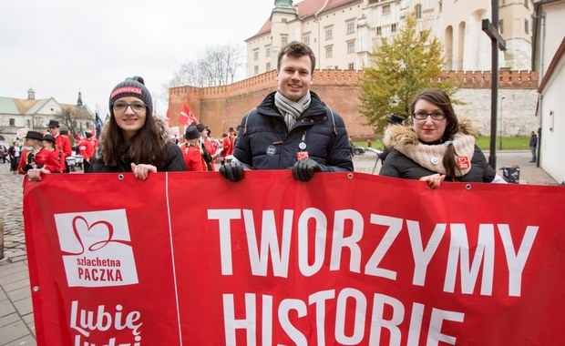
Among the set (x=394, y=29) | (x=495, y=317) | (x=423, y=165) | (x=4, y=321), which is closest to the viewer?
(x=495, y=317)

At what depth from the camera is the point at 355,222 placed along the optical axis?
2.26 m

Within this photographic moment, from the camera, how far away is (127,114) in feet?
8.42

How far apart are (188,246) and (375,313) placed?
3.82 ft

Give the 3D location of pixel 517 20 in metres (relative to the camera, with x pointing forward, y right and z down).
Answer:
(44.31, 26.46, -17.21)

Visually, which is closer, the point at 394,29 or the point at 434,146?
the point at 434,146

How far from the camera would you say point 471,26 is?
44406mm

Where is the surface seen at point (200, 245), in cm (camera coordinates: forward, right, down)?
(239, -50, 44)

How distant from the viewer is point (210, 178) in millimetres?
2436

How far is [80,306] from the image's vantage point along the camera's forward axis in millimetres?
2428

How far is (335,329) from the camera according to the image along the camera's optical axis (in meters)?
2.20

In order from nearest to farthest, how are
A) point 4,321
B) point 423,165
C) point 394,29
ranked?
point 423,165, point 4,321, point 394,29

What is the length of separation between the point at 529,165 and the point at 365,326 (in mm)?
19133

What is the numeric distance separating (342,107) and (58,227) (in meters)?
42.1

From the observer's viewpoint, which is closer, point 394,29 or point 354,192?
point 354,192

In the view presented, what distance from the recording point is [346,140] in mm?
2818

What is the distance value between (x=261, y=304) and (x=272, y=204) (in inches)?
23.1

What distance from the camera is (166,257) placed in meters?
2.41

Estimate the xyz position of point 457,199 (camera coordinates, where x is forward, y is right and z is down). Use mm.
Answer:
(2195, 980, 150)

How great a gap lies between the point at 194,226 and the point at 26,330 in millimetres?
2141

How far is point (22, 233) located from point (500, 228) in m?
7.35

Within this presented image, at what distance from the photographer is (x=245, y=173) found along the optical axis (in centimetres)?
240
